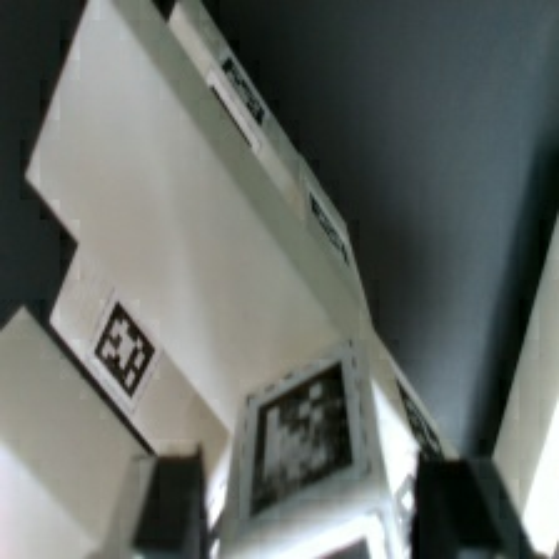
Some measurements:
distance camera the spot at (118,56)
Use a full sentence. Measured from the camera, the spot at (118,56) is 8.7 centimeters away.
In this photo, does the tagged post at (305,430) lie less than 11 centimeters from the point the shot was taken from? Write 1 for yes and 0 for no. 1
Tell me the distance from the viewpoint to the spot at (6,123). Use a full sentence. The range from the camera to the spot at (6,123) is 18.7 centimeters.
